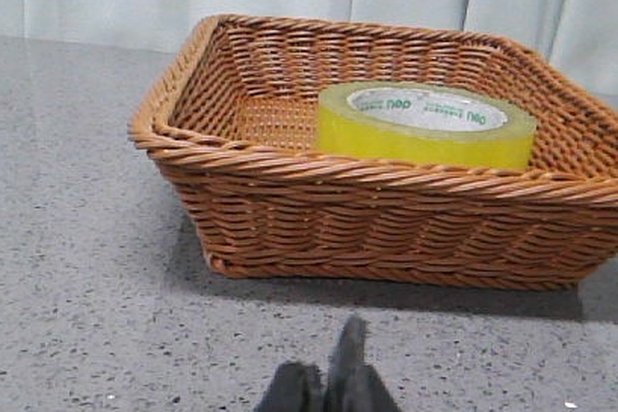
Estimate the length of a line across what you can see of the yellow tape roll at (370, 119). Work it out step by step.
Actual span: about 10.5 cm
Edge pixels: (317, 114), (534, 133)
Span in pixels = sqrt((534 - 317)^2 + (133 - 114)^2) = 218 px
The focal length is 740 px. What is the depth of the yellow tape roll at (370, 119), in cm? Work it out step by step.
Distance = focal length * actual span / span in pixels = 740 * 10.5 / 218 = 35.6 cm
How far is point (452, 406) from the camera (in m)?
0.259
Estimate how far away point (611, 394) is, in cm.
27.7
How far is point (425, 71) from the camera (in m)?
0.589
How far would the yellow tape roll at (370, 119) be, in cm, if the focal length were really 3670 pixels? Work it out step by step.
Distance = focal length * actual span / span in pixels = 3670 * 10.5 / 218 = 176.8 cm
